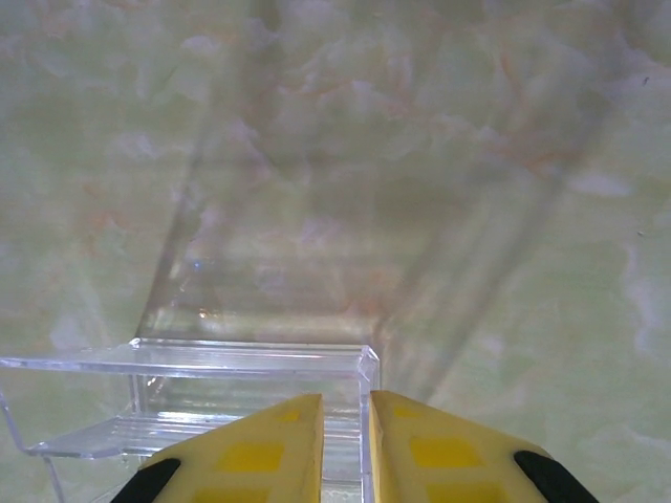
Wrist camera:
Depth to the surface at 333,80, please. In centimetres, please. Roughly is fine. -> ~15cm.
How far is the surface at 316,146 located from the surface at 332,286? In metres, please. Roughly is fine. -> ~0.05m.
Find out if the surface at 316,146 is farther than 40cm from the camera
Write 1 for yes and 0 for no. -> 0
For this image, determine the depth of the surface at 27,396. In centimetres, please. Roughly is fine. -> ~18cm.
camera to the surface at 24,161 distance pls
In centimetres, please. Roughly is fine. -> ~16cm.
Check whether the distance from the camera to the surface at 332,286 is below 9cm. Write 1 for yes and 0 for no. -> 0
